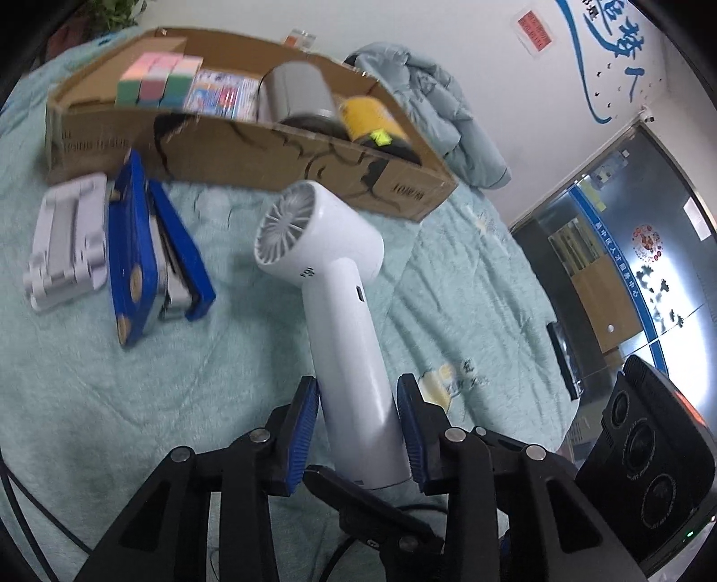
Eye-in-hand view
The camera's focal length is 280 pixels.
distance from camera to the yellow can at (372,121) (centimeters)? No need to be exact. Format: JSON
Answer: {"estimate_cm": 23}
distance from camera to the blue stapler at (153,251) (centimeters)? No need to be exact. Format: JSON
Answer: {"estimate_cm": 10}
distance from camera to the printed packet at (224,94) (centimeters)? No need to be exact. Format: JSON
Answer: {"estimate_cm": 20}
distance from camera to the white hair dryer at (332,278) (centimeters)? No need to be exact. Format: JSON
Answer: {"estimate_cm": 13}
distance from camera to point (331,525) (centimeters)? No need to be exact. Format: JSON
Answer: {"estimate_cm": 12}
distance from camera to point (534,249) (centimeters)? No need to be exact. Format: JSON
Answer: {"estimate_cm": 209}
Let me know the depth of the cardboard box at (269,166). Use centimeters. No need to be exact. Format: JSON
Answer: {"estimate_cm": 20}
